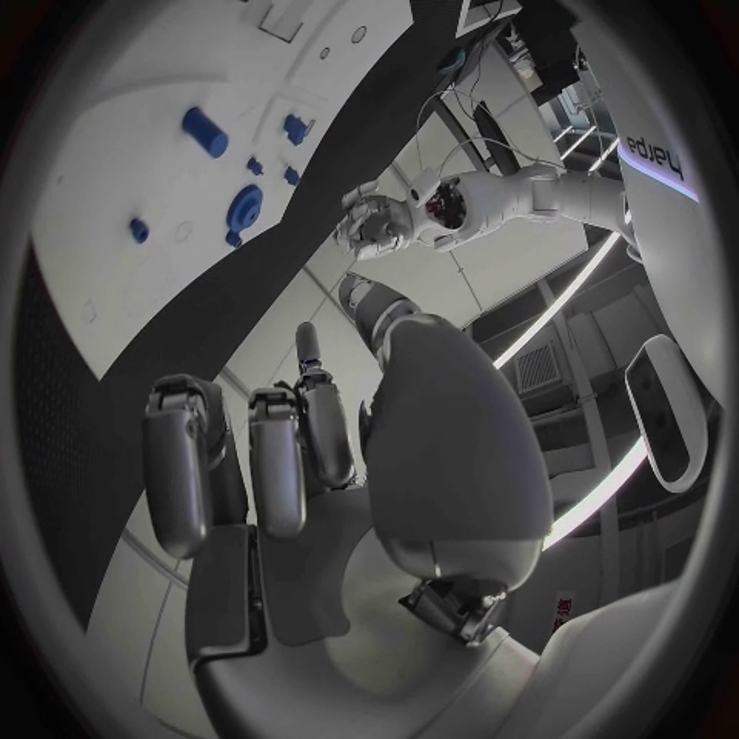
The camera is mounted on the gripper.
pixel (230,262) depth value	32.7 cm
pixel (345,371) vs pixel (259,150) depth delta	110.9 cm
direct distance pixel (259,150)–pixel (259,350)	111.6 cm
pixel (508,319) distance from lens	255.4 cm
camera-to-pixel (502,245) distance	119.8 cm
